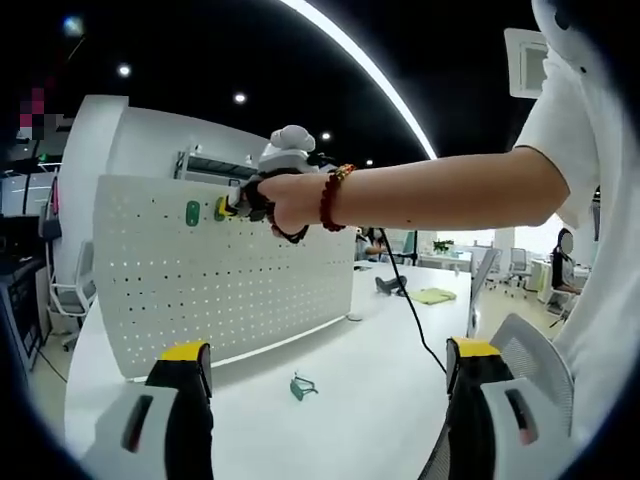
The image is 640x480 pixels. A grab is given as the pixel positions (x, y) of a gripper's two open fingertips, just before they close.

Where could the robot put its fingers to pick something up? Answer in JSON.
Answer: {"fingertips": [[280, 388], [311, 391]]}

